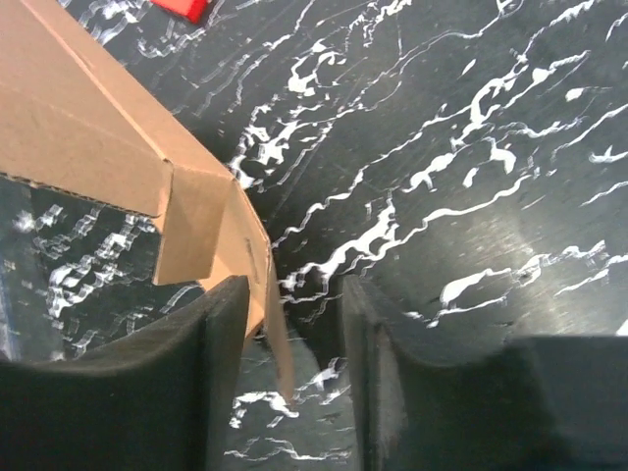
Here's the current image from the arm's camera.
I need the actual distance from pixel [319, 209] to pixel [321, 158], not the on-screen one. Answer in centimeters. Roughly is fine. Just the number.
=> 4
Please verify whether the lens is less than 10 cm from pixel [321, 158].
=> no
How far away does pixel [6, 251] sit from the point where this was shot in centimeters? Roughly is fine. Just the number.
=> 42
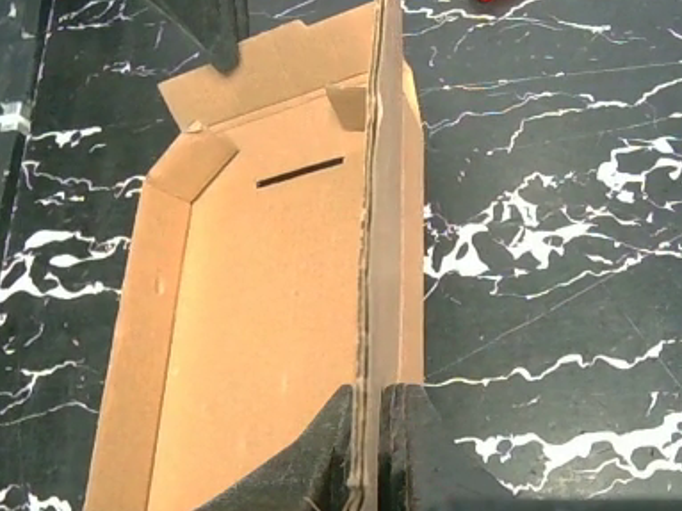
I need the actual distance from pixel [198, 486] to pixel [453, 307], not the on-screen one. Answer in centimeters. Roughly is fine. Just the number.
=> 13
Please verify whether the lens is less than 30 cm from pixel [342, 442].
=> yes
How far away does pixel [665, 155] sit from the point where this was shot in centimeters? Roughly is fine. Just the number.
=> 33
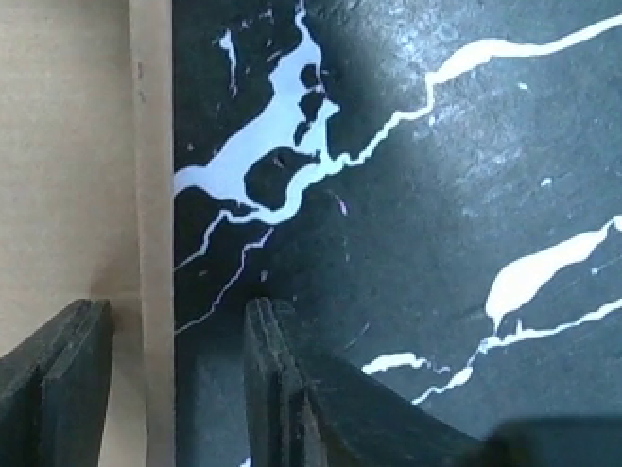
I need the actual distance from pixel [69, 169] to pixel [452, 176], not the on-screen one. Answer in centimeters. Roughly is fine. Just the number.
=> 7
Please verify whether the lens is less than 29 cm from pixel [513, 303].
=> yes
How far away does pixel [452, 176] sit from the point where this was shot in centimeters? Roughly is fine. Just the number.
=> 14
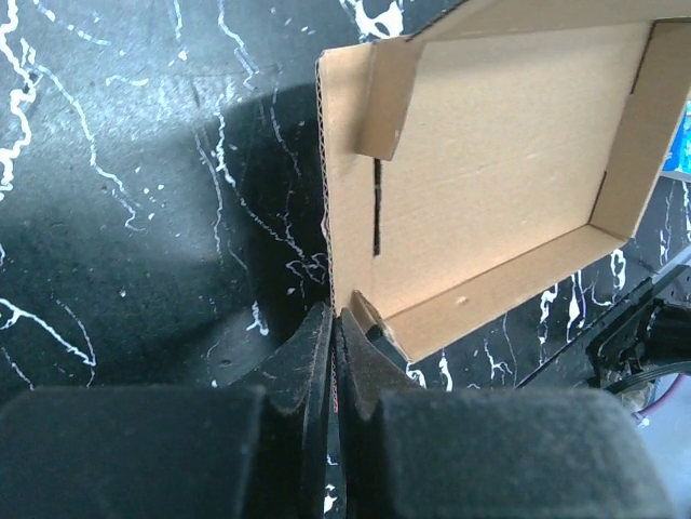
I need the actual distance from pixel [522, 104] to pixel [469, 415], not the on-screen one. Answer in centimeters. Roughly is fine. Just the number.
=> 21
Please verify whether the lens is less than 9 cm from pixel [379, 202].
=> no
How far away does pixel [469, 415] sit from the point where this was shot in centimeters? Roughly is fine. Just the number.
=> 3
